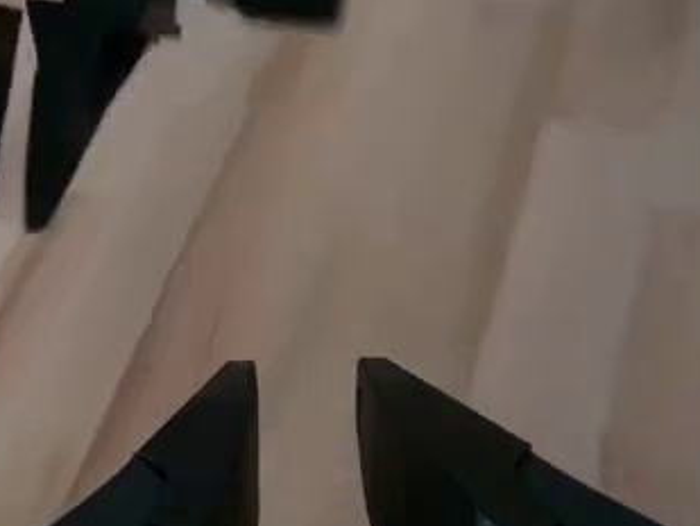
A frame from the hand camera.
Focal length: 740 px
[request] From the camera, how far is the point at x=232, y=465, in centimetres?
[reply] I'd estimate 7.1 cm.
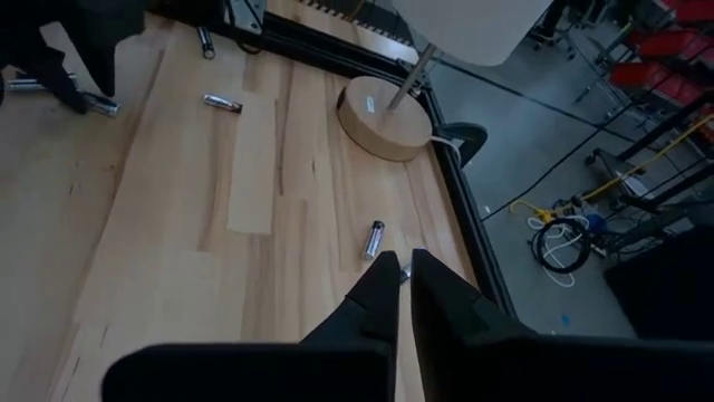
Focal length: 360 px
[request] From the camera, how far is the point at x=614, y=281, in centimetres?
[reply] I'd estimate 207.8 cm.
